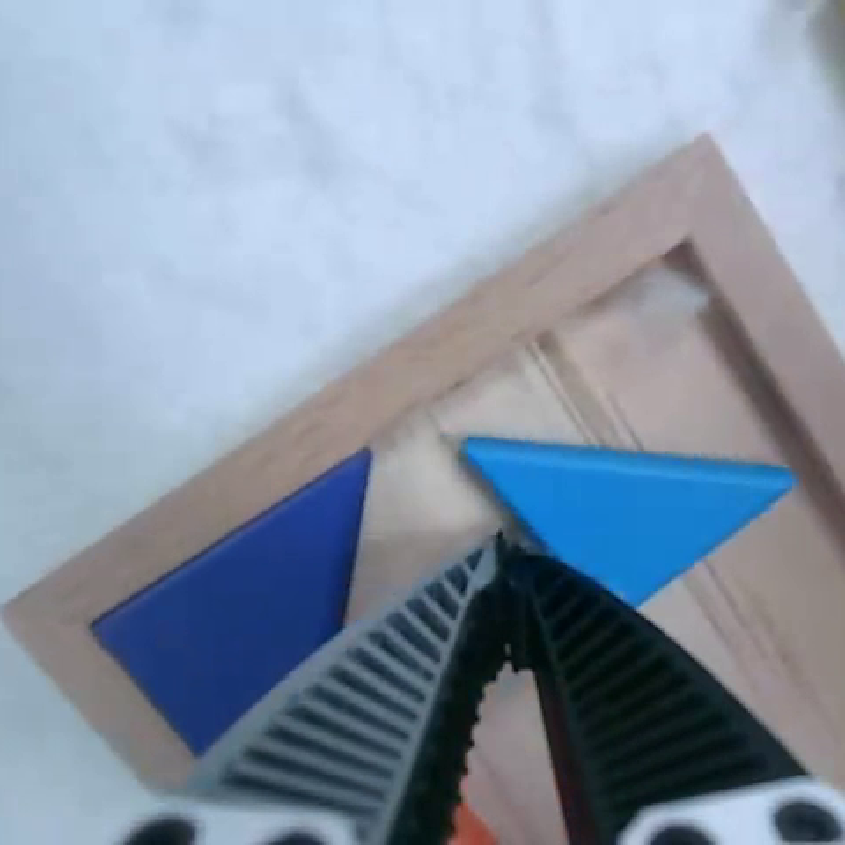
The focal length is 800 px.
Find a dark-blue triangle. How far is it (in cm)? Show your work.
Pixel: (210, 634)
Endpoints: (144, 691), (361, 506)
Apparent size = sqrt((361 - 144)^2 + (691 - 506)^2) = 285 px
Actual size: about 4.2 cm
Depth = focal length * actual size / apparent size = 800 * 4.2 / 285 = 11.8 cm
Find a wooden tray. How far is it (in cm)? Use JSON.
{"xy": [661, 326], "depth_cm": 10.7}
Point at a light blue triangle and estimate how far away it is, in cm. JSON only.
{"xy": [629, 518], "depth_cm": 11.1}
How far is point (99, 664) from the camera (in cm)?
11.5
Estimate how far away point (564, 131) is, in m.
0.103
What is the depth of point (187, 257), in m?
0.106
